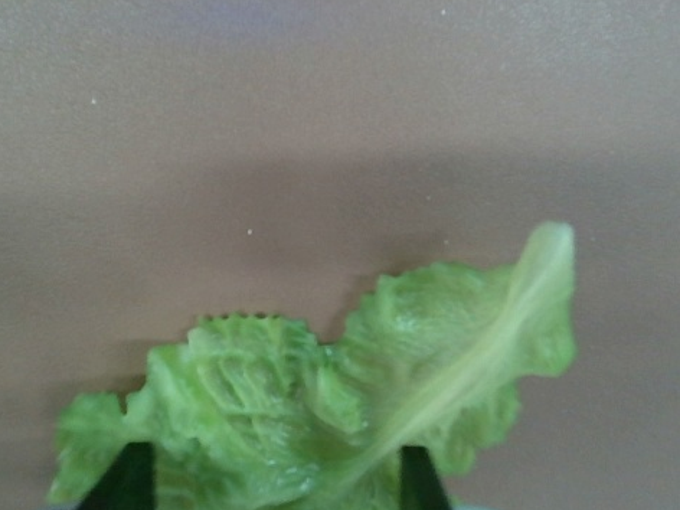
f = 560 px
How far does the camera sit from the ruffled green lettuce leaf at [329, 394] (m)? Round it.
about 0.15 m

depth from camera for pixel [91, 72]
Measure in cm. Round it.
about 14 cm

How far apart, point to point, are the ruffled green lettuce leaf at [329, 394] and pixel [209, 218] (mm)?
about 57 mm

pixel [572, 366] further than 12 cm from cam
yes

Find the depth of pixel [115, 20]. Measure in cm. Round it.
about 13 cm

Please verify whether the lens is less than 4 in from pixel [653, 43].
no

